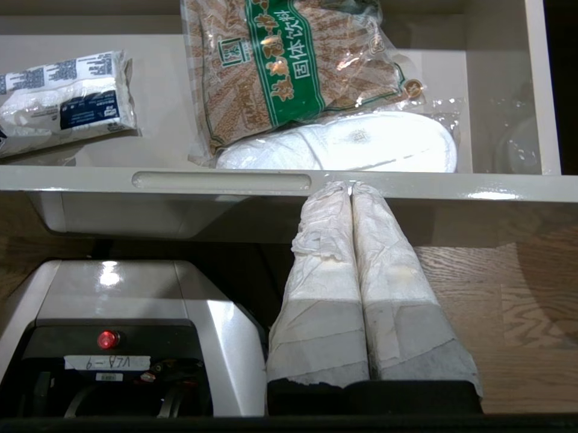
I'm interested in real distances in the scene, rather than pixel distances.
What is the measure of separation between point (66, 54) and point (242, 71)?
246 mm

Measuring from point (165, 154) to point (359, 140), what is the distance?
216 mm

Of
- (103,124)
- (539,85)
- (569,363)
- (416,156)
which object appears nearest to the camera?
(539,85)

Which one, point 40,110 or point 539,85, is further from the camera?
point 40,110

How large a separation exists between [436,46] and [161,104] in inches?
12.39

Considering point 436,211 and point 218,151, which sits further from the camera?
point 218,151

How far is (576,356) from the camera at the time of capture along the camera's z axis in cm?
66.1

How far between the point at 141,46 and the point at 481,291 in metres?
0.68

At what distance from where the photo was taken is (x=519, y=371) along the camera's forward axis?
0.67 meters

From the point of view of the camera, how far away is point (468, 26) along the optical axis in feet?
1.30

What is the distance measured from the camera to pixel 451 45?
414 millimetres

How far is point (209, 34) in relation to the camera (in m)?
0.38

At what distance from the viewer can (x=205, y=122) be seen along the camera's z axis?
1.364 feet

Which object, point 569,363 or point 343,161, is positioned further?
point 569,363

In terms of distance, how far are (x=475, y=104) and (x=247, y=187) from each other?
0.26 meters

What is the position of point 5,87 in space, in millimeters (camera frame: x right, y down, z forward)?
(-328, -150, 478)

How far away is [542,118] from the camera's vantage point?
0.838ft

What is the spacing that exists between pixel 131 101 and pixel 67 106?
77 millimetres

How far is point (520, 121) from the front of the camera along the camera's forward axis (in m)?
0.28

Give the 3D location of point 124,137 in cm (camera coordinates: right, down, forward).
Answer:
(-18.3, -8.9, 45.6)

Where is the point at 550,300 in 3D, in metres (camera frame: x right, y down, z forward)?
(0.491, 0.158, 0.689)

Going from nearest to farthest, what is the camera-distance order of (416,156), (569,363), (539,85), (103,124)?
1. (539,85)
2. (416,156)
3. (103,124)
4. (569,363)

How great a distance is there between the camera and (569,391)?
65.0 centimetres
